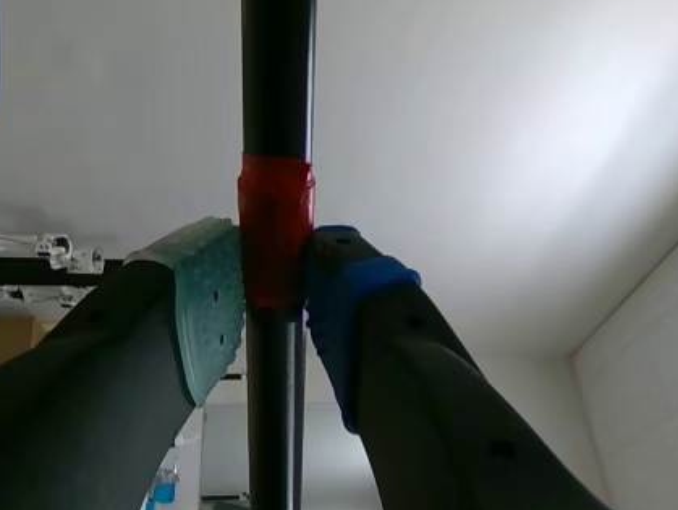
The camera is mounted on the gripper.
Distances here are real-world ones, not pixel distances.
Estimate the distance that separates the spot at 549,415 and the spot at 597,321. 48 cm
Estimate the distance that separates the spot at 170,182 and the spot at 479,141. 87 cm
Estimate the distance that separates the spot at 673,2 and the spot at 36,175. 166 cm
